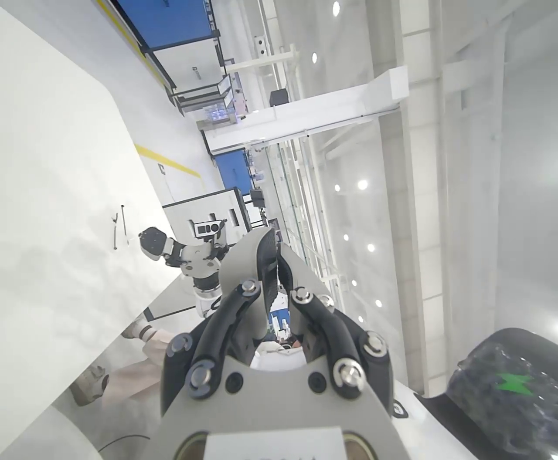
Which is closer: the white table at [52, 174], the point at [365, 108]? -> white table at [52, 174]
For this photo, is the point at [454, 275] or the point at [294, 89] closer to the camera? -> point at [454, 275]
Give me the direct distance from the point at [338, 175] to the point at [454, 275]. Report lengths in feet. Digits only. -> 8.4
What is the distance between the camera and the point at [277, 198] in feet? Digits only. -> 16.5
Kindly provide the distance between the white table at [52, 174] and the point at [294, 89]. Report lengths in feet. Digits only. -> 16.4
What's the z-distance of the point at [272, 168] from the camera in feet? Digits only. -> 15.9
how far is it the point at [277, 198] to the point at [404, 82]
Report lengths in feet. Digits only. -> 10.9
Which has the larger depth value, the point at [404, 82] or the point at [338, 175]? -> point at [338, 175]
